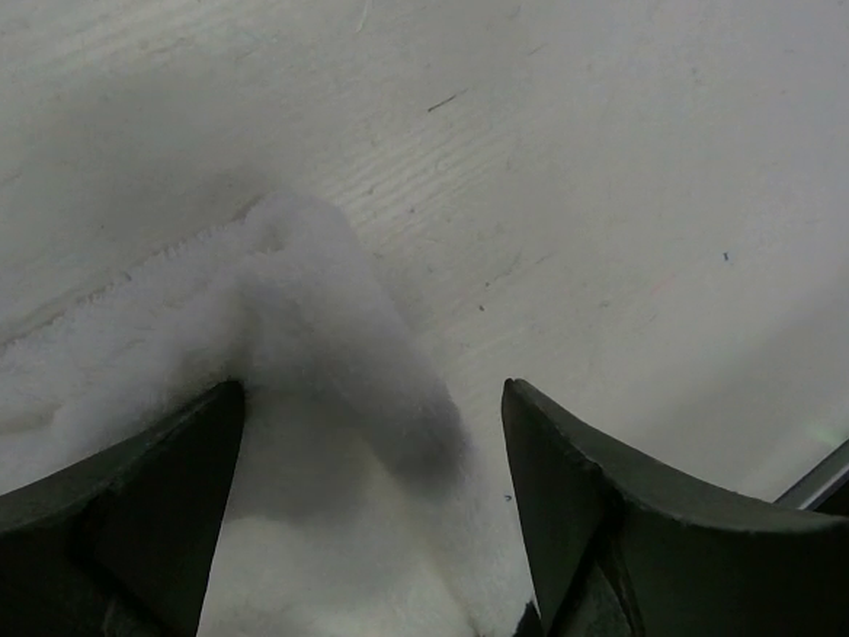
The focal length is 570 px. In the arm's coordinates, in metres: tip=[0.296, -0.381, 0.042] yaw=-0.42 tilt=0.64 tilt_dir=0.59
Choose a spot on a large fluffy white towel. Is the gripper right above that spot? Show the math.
Large fluffy white towel: pixel (371, 527)
Where the gripper would land: (349, 355)
Error right in the image: about 0.007 m
Error up in the image: about -0.067 m
Image right, in the arm's axes = (cos(yaw), sin(yaw)) = (cos(-0.42), sin(-0.42)) = (0.913, -0.408)
Image up, in the arm's axes = (-sin(yaw), cos(yaw)) = (0.408, 0.913)
Move = error right * image right + error up * image up = 0.007 * (0.913, -0.408) + (-0.067) * (0.408, 0.913) = (-0.021, -0.064) m
Target = tip + move = (0.296, -0.381) + (-0.021, -0.064) = (0.275, -0.445) m
Distance to move = sqrt((-0.021)^2 + (-0.064)^2) = 0.067 m
Lined up (within 0.02 m)? 0.067 >= 0.02, so no
